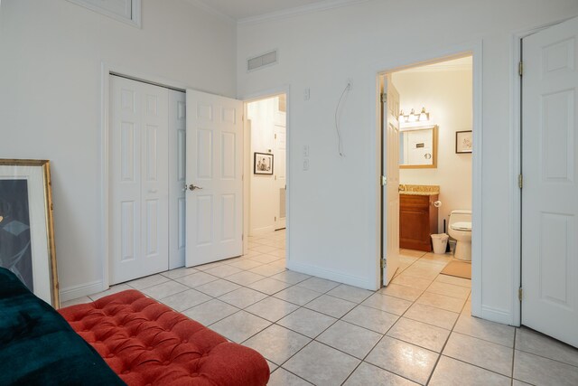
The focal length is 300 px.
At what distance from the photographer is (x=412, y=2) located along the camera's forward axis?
2654mm

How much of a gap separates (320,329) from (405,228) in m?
2.88

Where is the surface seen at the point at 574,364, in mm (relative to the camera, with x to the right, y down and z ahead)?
(1663, 998, 1743)

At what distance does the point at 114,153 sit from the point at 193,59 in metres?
1.47

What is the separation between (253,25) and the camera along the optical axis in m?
3.83

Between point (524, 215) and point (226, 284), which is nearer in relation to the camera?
point (524, 215)

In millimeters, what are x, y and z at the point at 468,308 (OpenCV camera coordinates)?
(1499, 967, 2506)

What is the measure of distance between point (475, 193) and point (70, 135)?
3.43 m

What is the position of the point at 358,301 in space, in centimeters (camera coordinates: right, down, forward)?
(61, 96, 265)

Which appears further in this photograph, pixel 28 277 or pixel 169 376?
pixel 28 277

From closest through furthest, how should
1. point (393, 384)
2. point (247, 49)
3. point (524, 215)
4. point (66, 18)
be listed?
point (393, 384), point (524, 215), point (66, 18), point (247, 49)

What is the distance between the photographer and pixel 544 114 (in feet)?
6.69

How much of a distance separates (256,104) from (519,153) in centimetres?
442

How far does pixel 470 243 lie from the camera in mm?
3945

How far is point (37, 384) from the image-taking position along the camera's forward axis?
67cm

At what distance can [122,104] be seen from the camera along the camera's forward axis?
2979 millimetres

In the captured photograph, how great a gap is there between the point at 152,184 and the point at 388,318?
105 inches

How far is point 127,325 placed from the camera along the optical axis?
4.52ft

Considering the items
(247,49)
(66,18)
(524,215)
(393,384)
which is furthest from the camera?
(247,49)

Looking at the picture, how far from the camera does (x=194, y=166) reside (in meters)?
3.51

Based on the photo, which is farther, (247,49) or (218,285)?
(247,49)

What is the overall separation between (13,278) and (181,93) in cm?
274

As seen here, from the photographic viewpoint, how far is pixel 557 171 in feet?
6.49
